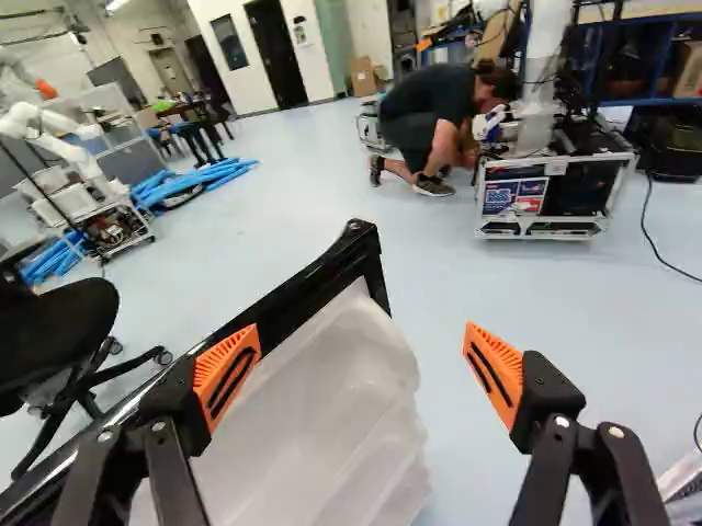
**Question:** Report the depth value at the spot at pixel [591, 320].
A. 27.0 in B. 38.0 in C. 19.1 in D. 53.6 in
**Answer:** B.

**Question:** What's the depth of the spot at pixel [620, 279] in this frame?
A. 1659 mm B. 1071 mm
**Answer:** B.

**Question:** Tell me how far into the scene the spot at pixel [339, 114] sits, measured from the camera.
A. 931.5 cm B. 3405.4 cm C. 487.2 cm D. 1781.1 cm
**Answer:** C.

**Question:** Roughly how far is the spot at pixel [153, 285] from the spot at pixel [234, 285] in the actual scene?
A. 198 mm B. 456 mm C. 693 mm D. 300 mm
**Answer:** C.

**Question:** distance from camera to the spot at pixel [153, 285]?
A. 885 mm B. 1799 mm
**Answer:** B.

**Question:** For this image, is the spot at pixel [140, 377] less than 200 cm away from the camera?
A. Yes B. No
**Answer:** A.

